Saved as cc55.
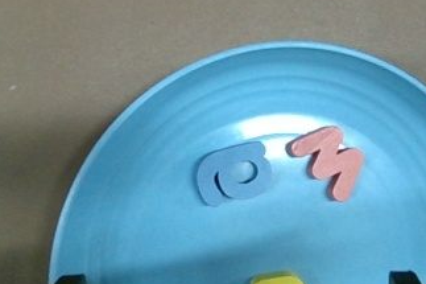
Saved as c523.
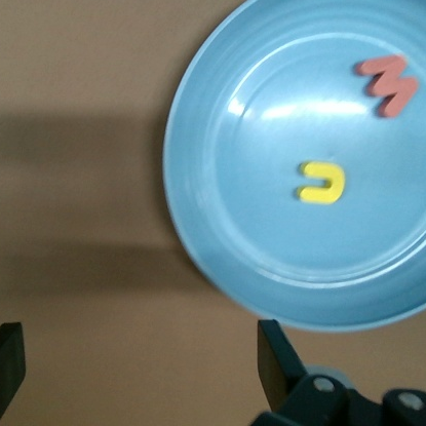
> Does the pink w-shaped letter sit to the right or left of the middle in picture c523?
right
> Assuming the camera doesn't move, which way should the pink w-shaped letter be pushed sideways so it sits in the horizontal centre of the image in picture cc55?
left
